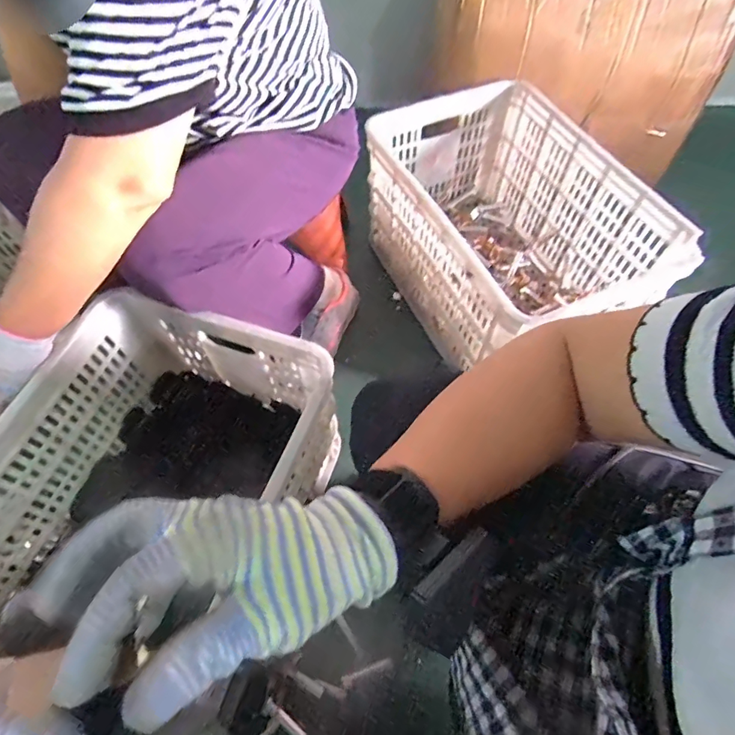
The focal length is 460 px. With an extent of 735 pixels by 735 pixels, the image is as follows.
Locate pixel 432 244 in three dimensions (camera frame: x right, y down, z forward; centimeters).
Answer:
(11.6, -22.1, 81.8)

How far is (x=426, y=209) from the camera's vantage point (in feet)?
2.565

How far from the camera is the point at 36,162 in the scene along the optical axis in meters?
0.544

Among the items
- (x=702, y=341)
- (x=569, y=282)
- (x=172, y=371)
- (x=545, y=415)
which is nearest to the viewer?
(x=702, y=341)

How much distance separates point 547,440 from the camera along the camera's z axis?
329 millimetres

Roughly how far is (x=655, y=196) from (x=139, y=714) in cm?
94.6

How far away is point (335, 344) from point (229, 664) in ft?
2.477

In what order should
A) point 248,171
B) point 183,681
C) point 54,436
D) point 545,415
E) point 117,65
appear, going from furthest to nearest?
point 248,171, point 54,436, point 117,65, point 545,415, point 183,681

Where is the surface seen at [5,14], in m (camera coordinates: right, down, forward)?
(-0.532, -0.519, 0.669)

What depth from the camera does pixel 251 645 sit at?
19.4 centimetres

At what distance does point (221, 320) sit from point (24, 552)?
43.0 centimetres

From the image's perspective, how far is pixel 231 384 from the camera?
80.4 centimetres

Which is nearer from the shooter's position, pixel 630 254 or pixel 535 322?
pixel 535 322

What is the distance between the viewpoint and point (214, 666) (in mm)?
185

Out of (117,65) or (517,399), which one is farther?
(117,65)

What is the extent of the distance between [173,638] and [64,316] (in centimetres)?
49.6

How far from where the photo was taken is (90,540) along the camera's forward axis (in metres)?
0.210

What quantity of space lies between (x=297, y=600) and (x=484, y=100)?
43.67 inches

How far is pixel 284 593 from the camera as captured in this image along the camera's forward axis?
0.211m

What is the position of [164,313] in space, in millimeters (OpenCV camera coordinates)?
(-296, -79, 665)

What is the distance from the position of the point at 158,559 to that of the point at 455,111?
3.585 ft

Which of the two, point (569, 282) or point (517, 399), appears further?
point (569, 282)

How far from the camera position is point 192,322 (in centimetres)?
65.2
